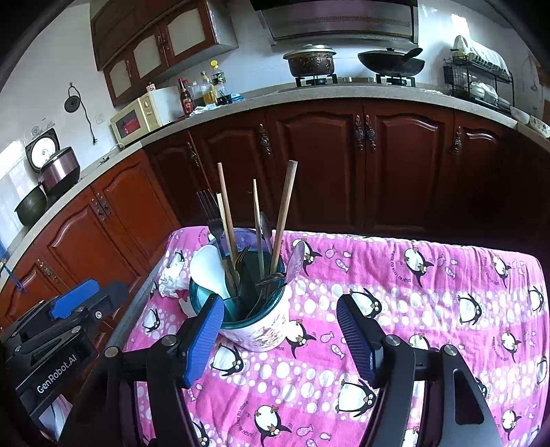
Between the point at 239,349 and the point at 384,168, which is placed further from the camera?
the point at 384,168

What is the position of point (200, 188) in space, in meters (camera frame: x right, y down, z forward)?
(-0.439, -0.320, 1.132)

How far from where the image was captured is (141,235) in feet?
3.587

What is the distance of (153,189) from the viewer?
114.2 cm

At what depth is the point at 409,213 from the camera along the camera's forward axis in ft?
2.899

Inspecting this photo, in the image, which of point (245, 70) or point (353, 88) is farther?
point (245, 70)

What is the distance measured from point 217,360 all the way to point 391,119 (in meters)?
0.918

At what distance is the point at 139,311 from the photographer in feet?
3.544

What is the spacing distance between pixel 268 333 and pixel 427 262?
0.268 meters

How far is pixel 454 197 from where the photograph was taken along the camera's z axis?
2.389 feet

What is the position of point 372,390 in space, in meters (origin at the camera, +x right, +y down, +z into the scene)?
(0.124, 0.189, 0.207)

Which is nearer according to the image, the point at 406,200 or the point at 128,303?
the point at 406,200

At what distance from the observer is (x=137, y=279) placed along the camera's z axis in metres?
1.077

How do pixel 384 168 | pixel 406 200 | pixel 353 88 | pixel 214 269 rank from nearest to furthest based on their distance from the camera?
1. pixel 214 269
2. pixel 353 88
3. pixel 384 168
4. pixel 406 200

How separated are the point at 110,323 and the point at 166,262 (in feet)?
2.933

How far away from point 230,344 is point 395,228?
0.984 meters

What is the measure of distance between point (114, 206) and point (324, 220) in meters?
1.145

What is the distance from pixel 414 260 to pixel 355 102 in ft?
2.175

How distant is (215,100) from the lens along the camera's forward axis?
38.01 inches

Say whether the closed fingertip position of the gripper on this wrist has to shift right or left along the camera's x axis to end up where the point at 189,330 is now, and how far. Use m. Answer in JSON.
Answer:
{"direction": "left", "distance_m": 0.042}

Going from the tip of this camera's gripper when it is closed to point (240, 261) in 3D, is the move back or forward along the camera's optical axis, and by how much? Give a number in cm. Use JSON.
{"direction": "forward", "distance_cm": 15.2}

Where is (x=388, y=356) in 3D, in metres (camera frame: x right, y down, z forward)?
(0.044, 0.044, 0.067)

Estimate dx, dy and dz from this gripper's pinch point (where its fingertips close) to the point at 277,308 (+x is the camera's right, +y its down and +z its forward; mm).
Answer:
(0, 32, 93)

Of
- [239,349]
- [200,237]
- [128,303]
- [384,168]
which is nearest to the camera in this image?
[239,349]

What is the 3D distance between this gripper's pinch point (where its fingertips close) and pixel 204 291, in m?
0.166

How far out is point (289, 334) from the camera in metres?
0.301

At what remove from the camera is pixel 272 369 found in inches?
10.32
